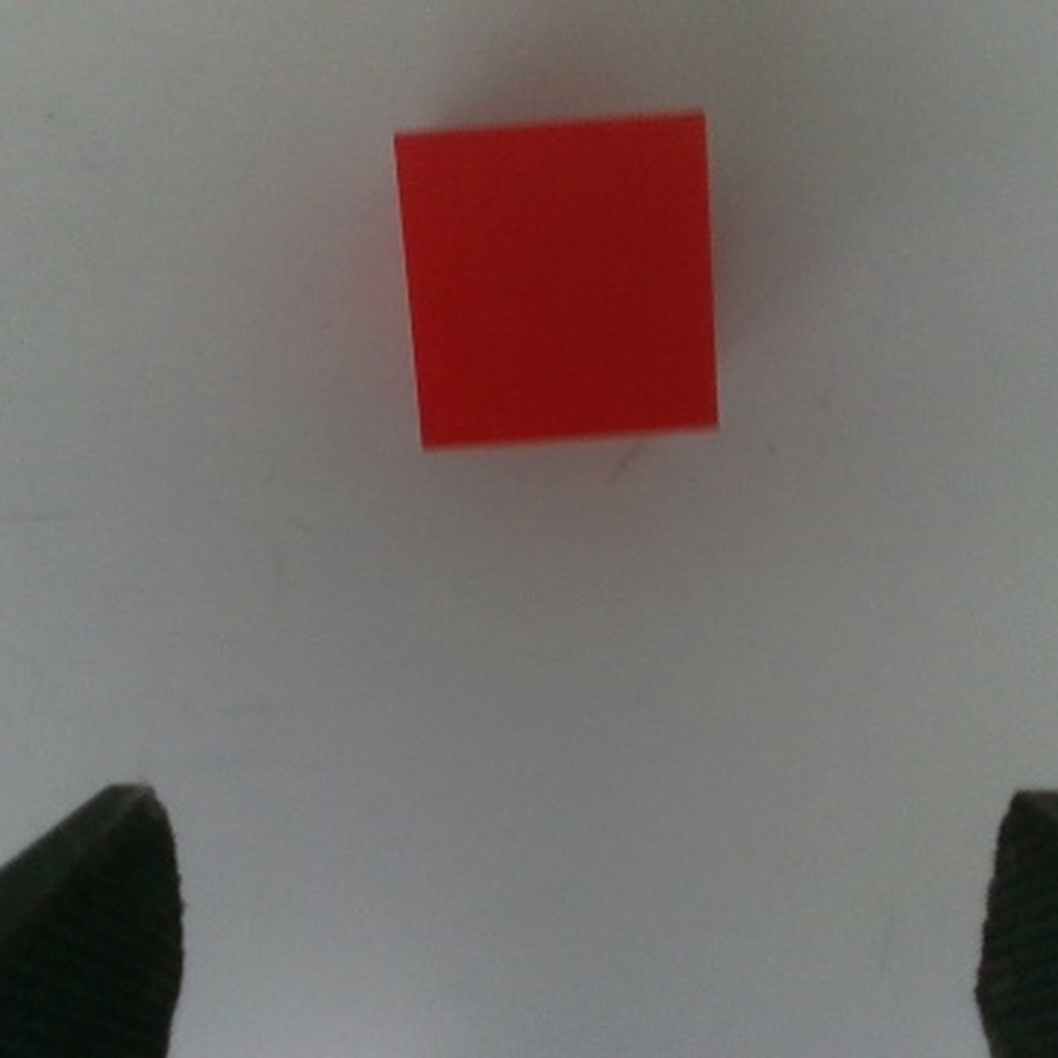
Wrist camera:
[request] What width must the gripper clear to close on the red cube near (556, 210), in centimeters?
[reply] 4.7 cm
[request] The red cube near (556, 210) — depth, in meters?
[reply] 0.204 m
